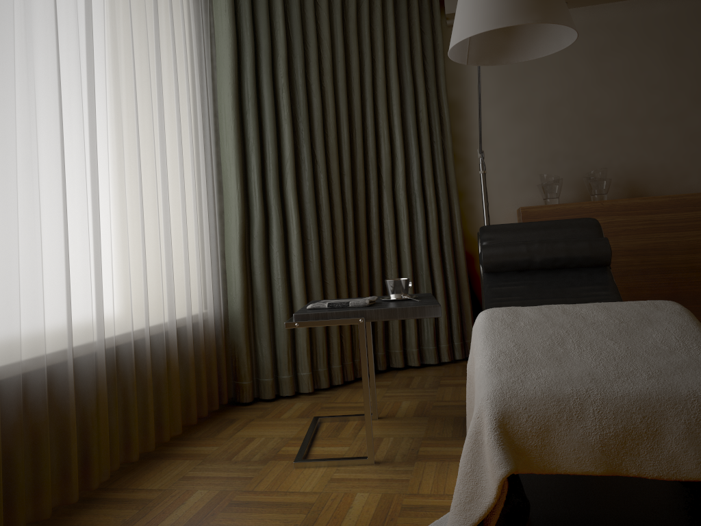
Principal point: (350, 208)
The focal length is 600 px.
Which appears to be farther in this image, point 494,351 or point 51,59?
point 51,59

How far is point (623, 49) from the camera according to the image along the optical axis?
3.82m

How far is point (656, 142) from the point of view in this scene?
3751 mm

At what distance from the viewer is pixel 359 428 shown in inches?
96.9

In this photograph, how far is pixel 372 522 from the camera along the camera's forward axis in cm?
162

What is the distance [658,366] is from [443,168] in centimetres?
236

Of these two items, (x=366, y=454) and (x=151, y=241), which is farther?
(x=151, y=241)

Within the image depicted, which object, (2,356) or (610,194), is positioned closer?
(2,356)

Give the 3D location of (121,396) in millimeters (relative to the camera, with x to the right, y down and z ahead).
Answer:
(-811, 664, 2140)

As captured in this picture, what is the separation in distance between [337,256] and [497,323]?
5.29ft

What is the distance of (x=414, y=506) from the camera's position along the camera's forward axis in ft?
5.57

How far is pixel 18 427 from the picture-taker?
1.64 metres

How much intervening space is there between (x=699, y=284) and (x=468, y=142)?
1.57 m

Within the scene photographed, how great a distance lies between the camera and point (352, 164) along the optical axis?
3.47 m

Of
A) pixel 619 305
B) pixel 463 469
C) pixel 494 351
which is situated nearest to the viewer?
pixel 463 469

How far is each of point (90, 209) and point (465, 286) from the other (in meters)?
2.36

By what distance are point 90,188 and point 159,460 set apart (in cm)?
104

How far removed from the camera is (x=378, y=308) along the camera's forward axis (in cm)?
210

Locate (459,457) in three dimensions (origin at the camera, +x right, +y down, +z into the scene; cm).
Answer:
(37, 85, 206)

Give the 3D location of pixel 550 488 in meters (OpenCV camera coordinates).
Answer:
(0.58, 0.81, 1.75)

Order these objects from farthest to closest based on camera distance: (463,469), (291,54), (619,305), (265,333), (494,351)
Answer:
(291,54), (265,333), (619,305), (494,351), (463,469)

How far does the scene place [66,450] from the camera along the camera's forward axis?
180cm

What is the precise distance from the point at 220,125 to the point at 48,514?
187 centimetres
